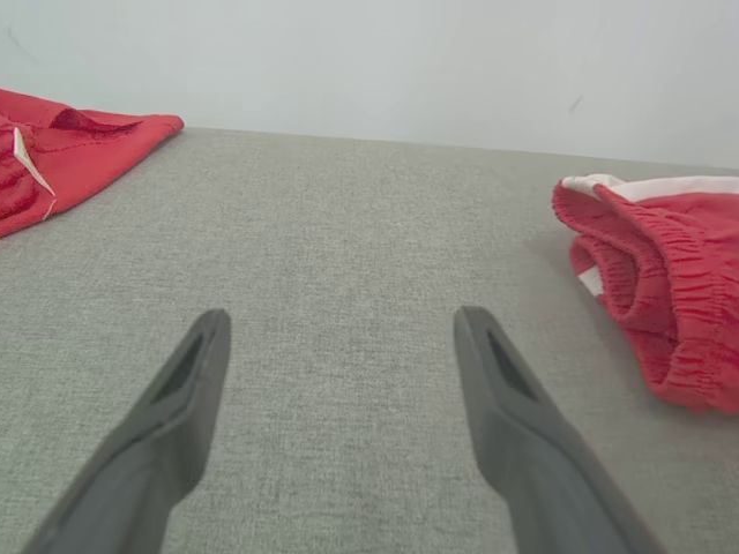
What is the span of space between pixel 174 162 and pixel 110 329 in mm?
174

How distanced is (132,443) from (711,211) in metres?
0.26

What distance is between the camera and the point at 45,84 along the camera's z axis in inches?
22.55

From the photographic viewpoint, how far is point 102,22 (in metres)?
0.55

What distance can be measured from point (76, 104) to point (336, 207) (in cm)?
42.0

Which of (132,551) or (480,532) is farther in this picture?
(480,532)

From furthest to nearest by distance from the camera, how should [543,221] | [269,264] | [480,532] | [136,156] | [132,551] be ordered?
[136,156] → [543,221] → [269,264] → [480,532] → [132,551]

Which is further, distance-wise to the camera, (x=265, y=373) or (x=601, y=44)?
(x=601, y=44)

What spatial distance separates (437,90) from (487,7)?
89 mm

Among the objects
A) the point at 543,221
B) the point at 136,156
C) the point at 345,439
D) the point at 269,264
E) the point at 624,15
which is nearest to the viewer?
the point at 345,439

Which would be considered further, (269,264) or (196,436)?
(269,264)

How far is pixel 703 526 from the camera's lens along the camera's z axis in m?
0.18

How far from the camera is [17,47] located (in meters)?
0.55

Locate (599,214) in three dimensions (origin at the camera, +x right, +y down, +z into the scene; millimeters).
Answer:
(104, -28, 261)

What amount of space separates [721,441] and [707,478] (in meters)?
0.02

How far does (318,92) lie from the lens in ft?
1.94

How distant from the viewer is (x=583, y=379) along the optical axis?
0.23 meters

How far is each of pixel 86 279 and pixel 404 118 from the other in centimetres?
43.1

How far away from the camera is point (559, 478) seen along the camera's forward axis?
7.2cm

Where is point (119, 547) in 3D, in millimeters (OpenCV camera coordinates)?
(-29, 31, 60)

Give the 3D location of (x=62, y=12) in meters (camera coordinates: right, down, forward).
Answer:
(-0.306, -0.265, 0.540)

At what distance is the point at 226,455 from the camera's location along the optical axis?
18.7 centimetres

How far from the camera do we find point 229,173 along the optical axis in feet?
1.17
